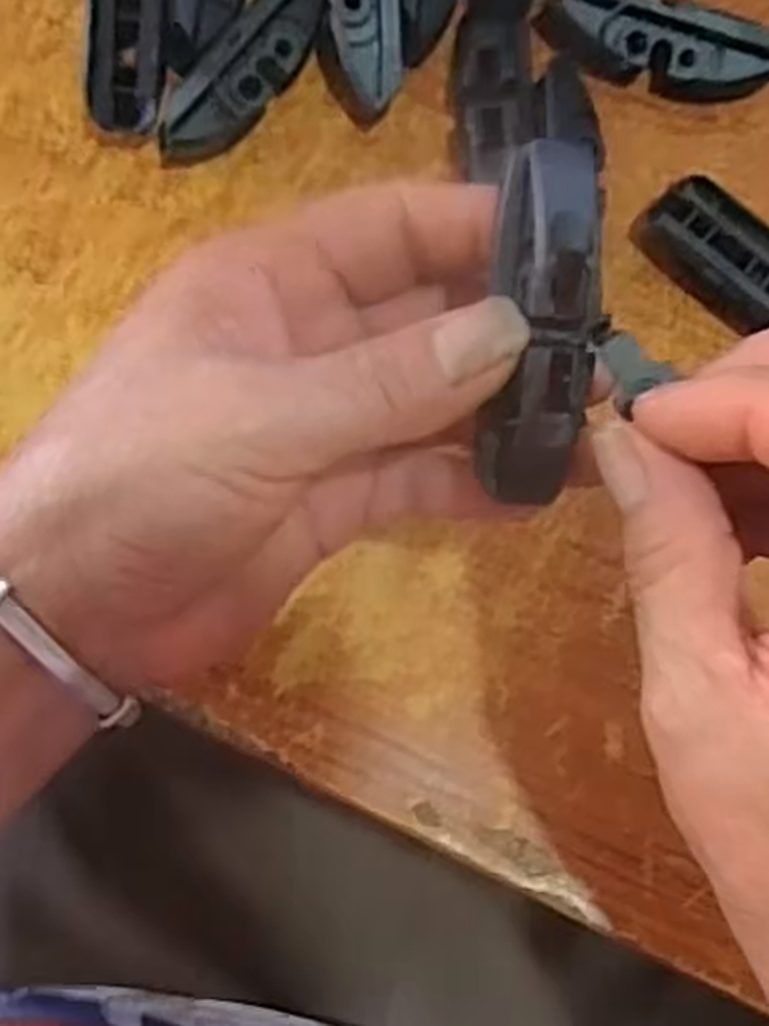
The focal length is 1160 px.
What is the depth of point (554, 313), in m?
0.24
